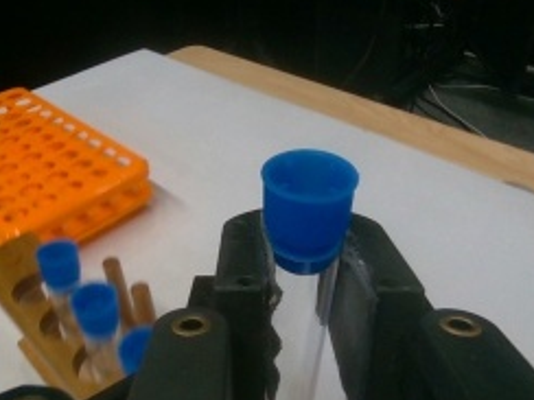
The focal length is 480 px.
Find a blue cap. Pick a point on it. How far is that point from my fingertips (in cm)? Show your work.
Where the fingertips would meet: at (288, 254), depth ≈ 11.2 cm
Blue cap: at (311, 178), depth ≈ 7.2 cm
Forward = object depth - fingertip depth = 7.2 - 11.2 = -4.0 cm
Right of the fingertips ≈ 0.0 cm
Down from the fingertips ≈ -1.4 cm
Total distance = √(forward² + right² + down²) = √((-4.0)² + 0.0² + (-1.4)²) = 4.2 cm
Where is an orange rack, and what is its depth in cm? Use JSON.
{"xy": [40, 178], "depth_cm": 37.6}
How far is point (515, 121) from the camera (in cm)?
172.9
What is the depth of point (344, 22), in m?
1.568
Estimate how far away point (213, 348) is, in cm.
6.1
